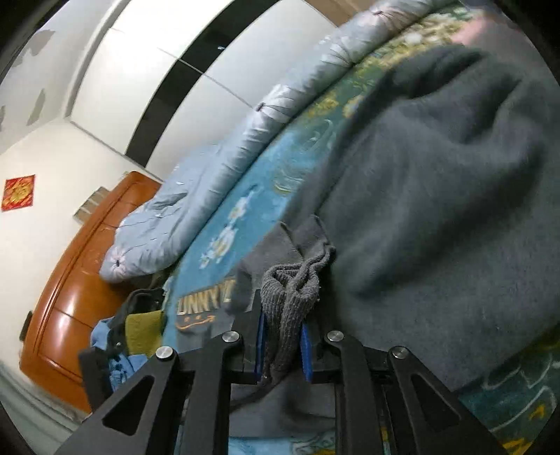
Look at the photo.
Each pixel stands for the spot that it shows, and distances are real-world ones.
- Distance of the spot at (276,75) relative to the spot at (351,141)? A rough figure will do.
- ~66 in.
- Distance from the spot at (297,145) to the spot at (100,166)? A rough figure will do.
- ~75 in.
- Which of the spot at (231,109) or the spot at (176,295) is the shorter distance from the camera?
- The spot at (176,295).
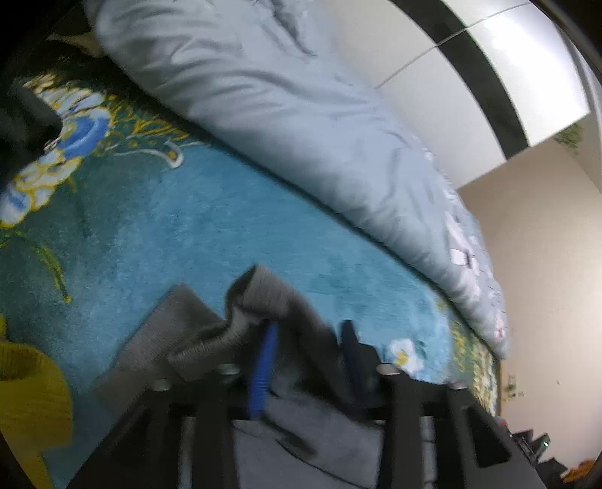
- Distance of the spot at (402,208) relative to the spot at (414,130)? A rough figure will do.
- ~52 in.
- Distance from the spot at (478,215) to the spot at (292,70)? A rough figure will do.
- ~120 in.
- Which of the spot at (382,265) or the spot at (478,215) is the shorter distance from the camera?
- The spot at (382,265).
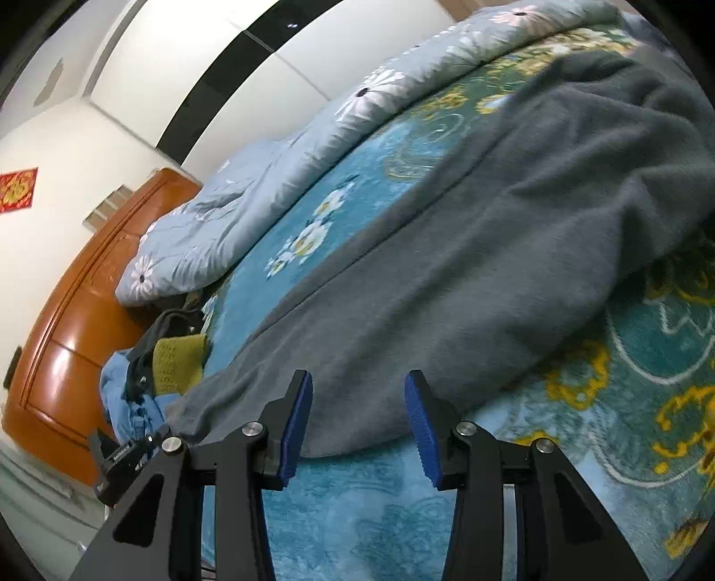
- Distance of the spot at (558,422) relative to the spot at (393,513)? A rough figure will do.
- ~4 in.
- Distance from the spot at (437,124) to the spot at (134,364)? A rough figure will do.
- ~28 in.
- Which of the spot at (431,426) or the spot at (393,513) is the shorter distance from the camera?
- The spot at (431,426).
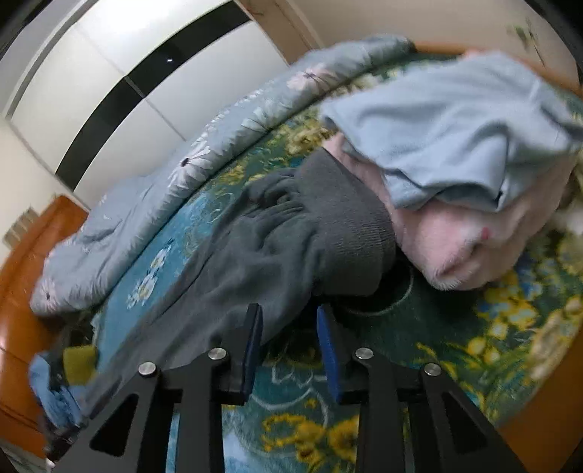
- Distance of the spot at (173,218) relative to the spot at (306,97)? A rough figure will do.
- ~20 in.
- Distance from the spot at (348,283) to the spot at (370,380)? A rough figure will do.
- ~4 in.
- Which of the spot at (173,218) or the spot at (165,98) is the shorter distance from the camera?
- The spot at (173,218).
